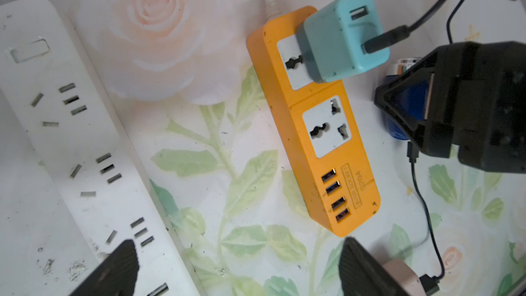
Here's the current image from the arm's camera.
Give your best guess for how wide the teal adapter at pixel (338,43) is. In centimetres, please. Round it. 5
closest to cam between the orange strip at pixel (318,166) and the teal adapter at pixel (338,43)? teal adapter
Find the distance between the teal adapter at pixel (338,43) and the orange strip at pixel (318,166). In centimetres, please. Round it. 8
